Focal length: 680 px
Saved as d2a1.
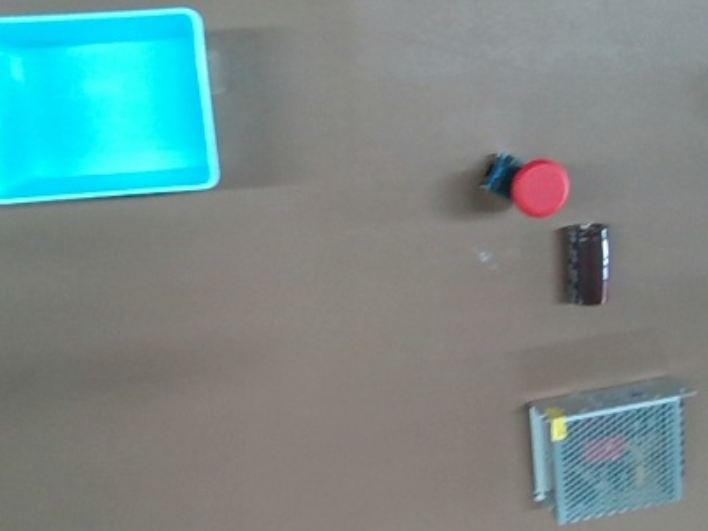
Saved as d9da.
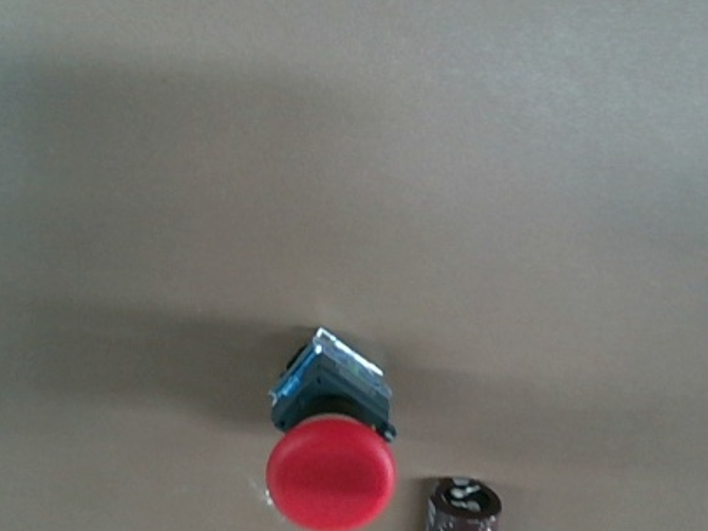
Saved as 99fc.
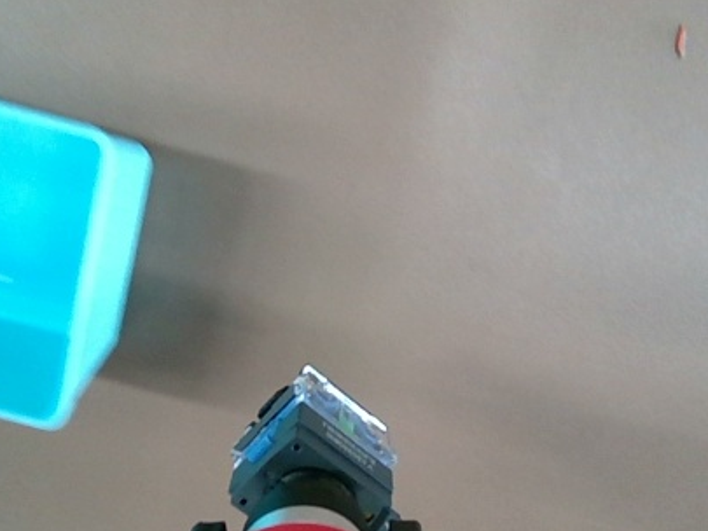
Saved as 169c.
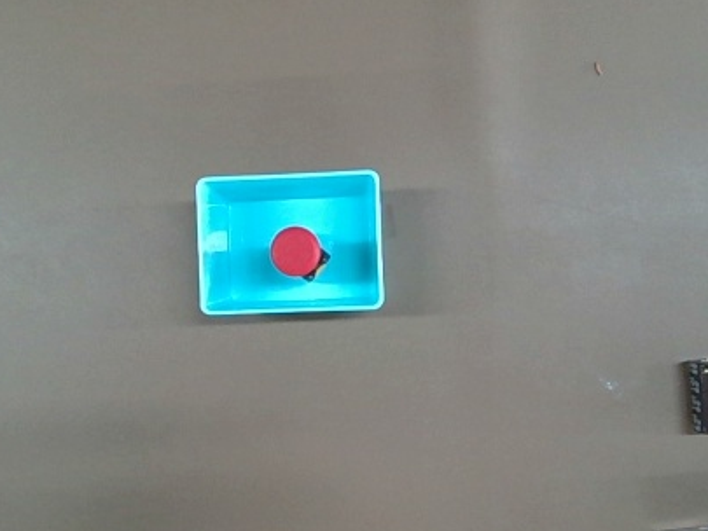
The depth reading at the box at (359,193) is 58.1 centimeters.
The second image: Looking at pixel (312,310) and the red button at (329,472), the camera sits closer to the red button at (329,472).
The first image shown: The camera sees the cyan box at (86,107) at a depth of 47.7 centimeters.
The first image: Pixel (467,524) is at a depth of 58.1 centimeters.
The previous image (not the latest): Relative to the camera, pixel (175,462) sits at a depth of 31.2 centimeters.
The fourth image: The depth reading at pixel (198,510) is 58.5 centimeters.
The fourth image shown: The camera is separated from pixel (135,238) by 60.1 centimeters.
